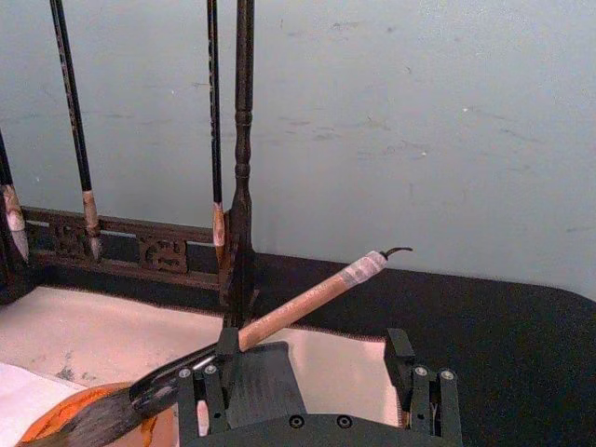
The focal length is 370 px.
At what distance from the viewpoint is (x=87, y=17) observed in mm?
444

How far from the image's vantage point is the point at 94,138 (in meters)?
0.505

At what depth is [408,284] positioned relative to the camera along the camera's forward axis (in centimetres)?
44.5

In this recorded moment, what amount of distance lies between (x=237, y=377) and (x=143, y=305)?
0.620ft

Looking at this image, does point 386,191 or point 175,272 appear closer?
point 175,272

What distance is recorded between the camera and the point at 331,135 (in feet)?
1.452

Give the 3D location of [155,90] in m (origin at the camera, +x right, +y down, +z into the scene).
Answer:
(-0.179, -0.169, 0.463)

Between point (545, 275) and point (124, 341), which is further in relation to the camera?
point (545, 275)

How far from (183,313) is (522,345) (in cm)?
33.8

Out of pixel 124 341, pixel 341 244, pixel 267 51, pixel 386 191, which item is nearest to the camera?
pixel 124 341

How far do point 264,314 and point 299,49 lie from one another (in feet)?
0.970

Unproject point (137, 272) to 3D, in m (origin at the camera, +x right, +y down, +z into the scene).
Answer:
(-0.149, 0.046, 0.344)

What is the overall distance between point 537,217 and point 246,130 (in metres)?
0.367

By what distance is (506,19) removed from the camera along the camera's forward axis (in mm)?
366

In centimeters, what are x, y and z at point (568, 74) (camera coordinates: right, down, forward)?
(28.0, -15.4, 37.3)

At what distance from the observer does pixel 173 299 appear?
39.1cm

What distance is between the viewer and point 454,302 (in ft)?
1.357

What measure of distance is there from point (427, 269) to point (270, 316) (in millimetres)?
304

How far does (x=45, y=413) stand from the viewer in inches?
10.16

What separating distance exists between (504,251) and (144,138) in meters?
0.489

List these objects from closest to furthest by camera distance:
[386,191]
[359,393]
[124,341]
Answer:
[359,393] < [124,341] < [386,191]

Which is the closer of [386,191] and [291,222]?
[386,191]

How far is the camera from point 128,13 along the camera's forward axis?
1.418 feet
